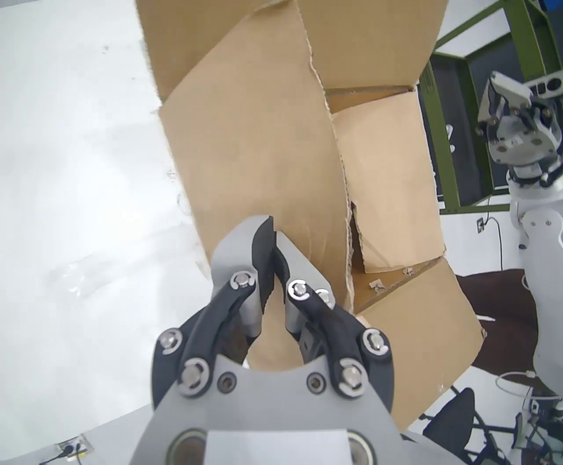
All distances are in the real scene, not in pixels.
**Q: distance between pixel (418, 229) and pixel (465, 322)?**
Around 133mm, point to point.

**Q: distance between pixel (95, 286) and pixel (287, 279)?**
Around 307mm, point to point.

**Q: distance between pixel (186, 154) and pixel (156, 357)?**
Around 142mm, point to point.

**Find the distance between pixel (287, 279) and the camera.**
Maybe 100mm.

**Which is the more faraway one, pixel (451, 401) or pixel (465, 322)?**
Pixel (451, 401), I'd say.

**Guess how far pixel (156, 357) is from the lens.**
About 67mm from the camera.

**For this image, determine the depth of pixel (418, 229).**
I'd estimate 281mm.

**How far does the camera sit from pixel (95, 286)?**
273mm from the camera.

